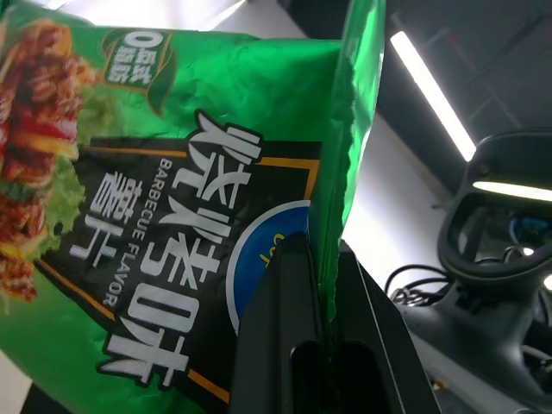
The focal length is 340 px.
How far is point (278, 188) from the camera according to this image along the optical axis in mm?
105

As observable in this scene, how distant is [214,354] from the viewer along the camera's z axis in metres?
0.097

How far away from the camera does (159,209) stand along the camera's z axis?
0.349 ft

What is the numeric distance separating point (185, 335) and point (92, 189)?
0.057 meters

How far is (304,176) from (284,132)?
15 millimetres

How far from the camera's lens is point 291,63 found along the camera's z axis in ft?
0.338

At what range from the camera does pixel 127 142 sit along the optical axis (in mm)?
110

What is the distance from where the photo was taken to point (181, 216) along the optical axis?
10.5 cm

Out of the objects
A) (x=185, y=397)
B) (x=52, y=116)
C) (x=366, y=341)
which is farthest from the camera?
(x=52, y=116)

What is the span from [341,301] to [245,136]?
0.061 m

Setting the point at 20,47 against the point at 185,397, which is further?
the point at 20,47

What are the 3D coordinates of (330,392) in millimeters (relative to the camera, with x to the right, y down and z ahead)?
(11, 35, 64)

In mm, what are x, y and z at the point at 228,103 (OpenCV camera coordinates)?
(-15, -34, 107)

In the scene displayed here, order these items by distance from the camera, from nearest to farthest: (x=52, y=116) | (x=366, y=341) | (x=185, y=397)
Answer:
(x=366, y=341), (x=185, y=397), (x=52, y=116)

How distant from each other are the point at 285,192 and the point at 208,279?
0.114 ft

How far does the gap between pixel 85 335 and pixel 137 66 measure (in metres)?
0.088

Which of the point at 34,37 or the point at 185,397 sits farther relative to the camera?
the point at 34,37

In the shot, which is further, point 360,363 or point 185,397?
point 185,397

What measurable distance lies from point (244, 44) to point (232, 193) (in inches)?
1.89

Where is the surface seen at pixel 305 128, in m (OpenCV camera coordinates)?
(0.009, -0.025, 0.104)

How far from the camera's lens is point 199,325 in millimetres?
98

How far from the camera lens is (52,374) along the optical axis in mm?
106

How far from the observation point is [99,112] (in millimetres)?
114
